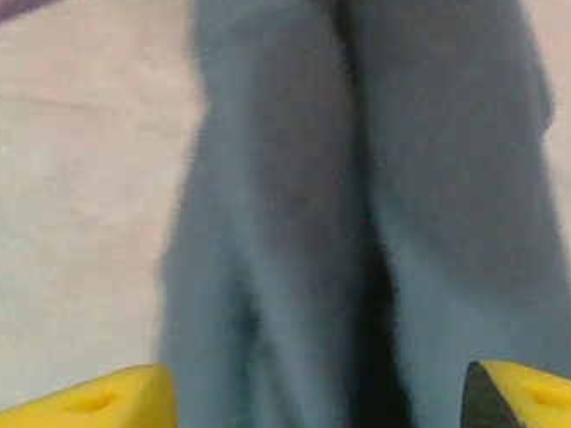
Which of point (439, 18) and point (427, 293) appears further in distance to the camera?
point (427, 293)

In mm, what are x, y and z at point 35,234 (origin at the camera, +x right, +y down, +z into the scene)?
(-163, 13, 448)

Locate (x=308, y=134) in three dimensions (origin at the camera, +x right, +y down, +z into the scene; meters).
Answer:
(0.004, -0.013, 0.111)

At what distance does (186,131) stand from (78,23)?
0.197 metres

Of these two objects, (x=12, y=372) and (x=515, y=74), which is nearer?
(x=515, y=74)

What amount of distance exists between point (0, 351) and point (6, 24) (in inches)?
14.03

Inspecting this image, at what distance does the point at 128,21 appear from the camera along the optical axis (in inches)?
23.94

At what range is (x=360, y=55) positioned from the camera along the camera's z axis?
4.33 inches

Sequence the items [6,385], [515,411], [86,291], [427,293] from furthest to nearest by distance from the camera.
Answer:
[86,291]
[6,385]
[427,293]
[515,411]

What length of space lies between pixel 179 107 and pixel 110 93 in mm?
63

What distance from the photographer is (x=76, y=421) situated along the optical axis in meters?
0.078

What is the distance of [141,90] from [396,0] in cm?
46.3

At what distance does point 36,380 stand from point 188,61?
288mm

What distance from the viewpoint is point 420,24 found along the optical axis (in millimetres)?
103

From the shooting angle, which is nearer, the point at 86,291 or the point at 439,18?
the point at 439,18

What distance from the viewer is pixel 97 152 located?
49.5 centimetres

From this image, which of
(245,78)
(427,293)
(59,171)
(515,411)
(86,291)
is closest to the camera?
(515,411)

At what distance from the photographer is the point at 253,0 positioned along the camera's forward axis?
0.313 ft

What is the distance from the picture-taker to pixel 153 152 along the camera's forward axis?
491 millimetres

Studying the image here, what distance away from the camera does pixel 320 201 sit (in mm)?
120

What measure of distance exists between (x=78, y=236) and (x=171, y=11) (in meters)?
0.265

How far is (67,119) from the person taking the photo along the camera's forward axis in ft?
1.714

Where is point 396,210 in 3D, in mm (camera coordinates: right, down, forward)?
(20, -1, 124)
